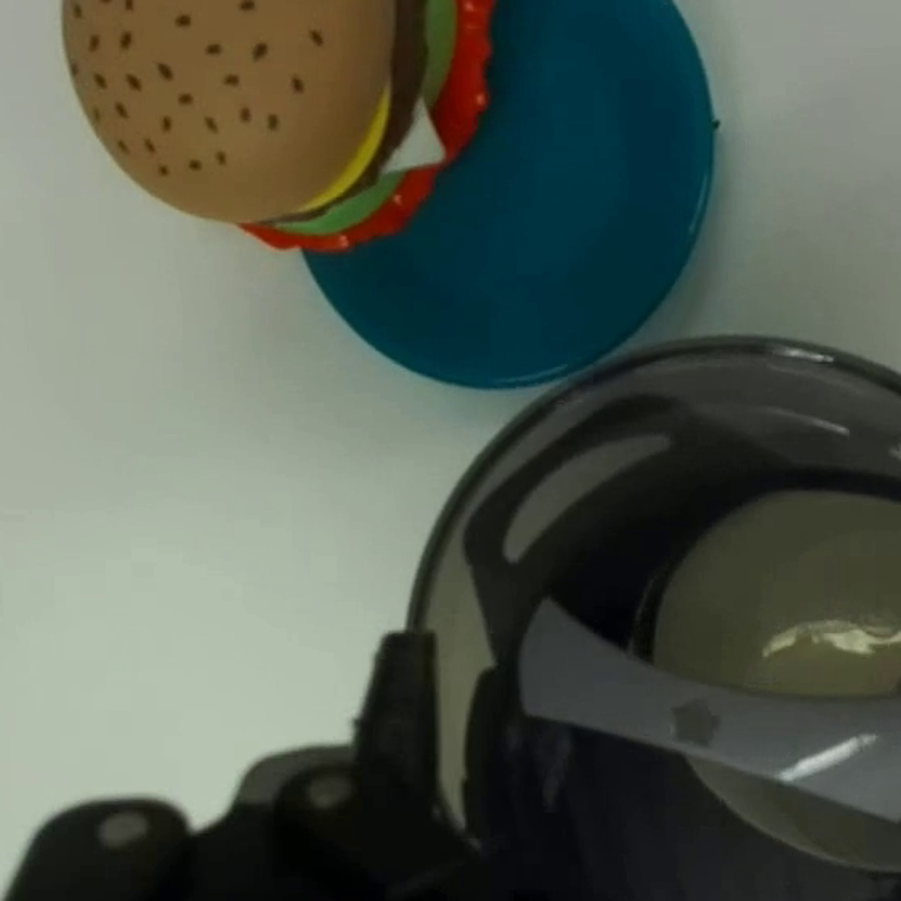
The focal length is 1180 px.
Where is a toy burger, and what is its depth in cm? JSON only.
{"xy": [278, 58], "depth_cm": 19.6}
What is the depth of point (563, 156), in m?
0.25
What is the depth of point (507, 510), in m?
0.19
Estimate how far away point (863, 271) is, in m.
0.24
